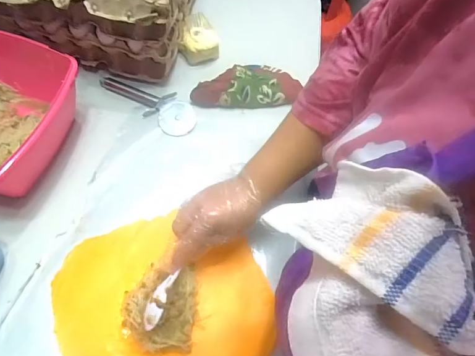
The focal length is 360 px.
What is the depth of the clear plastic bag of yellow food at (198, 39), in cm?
65.6
